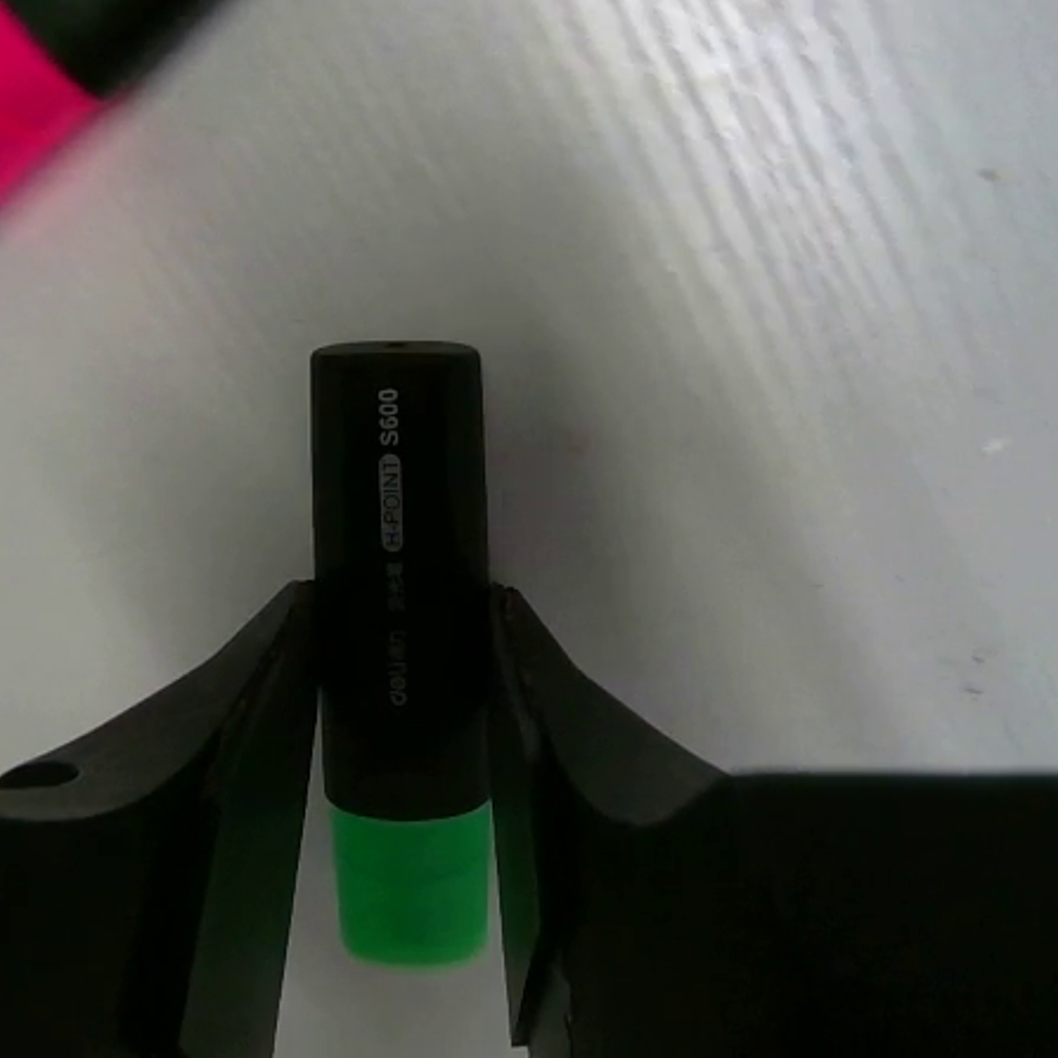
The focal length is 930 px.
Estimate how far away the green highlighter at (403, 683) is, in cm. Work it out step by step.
Real span: about 9.2 cm
Edges: (397, 343), (408, 963)
Span in pixels = sqrt((408 - 397)^2 + (963 - 343)^2) = 620 px
Depth = focal length * real span / span in pixels = 930 * 9.2 / 620 = 13.8 cm
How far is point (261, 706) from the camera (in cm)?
9.6
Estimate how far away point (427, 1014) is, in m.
0.185
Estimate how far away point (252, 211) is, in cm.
14.1
